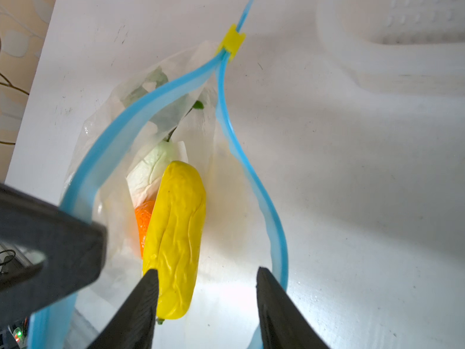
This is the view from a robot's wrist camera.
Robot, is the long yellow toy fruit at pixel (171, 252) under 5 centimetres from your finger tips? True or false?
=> False.
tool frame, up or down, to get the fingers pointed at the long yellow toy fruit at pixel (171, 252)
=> Down.
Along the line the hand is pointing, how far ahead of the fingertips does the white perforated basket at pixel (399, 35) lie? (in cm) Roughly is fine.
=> 14 centimetres.
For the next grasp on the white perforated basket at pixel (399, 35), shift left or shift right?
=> Right.
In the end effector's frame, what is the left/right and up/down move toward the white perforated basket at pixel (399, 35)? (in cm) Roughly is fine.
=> Right by 18 centimetres, then up by 11 centimetres.
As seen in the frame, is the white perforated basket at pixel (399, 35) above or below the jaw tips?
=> Above.
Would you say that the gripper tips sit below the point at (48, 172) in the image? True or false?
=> True.
